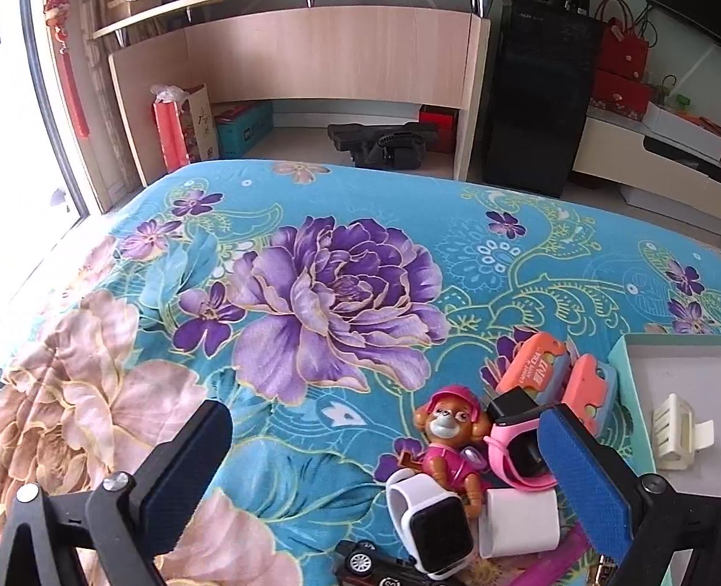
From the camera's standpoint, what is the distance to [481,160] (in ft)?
4.222

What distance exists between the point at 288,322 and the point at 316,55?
4.382 ft

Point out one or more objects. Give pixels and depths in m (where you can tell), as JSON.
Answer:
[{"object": "floral bed cover", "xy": [316, 293], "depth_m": 0.314}, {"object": "shallow white box", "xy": [699, 353]}]

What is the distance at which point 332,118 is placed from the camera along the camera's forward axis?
1.573 meters

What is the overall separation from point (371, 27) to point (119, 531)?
1.468 meters

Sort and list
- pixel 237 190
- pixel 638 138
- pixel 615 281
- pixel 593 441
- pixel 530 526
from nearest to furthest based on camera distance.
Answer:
pixel 593 441 < pixel 530 526 < pixel 615 281 < pixel 237 190 < pixel 638 138

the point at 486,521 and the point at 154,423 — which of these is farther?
the point at 154,423

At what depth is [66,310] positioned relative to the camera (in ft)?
0.920

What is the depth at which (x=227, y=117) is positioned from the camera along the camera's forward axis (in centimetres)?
134.5

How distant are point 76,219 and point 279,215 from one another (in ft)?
4.749

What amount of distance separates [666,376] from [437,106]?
1362mm

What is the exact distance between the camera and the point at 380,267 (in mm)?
337

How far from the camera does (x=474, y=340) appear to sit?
0.278 m

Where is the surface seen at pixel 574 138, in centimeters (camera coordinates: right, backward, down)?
(74.7, -105.8, -55.2)

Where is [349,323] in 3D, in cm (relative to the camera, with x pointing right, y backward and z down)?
(-0.9, -29.3, 2.4)

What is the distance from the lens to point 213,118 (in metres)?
1.305

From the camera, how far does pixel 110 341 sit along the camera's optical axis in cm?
26.6

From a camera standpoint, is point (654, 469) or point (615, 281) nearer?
point (654, 469)
